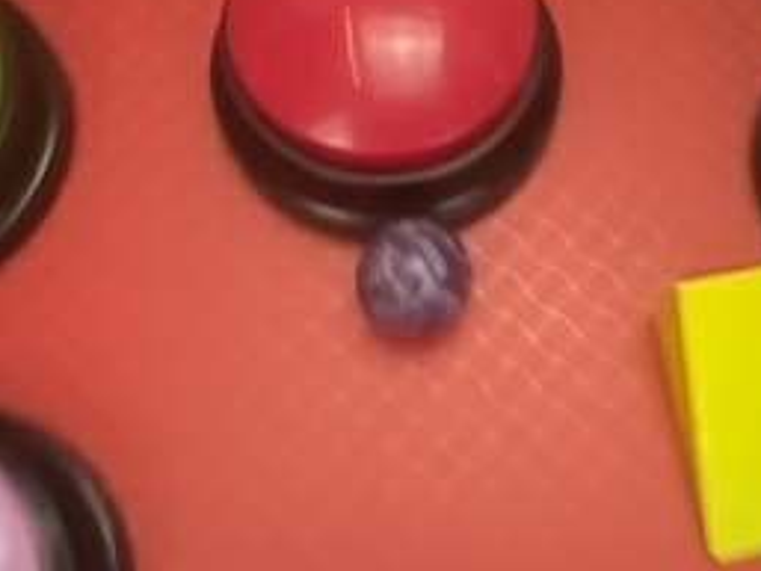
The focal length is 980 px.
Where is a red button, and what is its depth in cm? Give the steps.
Pixel: (383, 10)
Endpoints: (226, 31), (537, 31)
Apparent span = 537 - 226 = 311 px
True span ≈ 7.0 cm
Depth = focal length × true span / apparent span = 980 × 7.0 / 311 = 22.1 cm
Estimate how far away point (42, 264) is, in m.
0.232
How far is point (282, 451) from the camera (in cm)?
22.5
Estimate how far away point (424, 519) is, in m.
0.223
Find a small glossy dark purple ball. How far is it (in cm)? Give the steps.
Pixel: (418, 273)
Endpoints: (414, 220), (414, 338)
Apparent span = 338 - 220 = 118 px
True span ≈ 2.6 cm
Depth = focal length × true span / apparent span = 980 × 2.6 / 118 = 21.6 cm
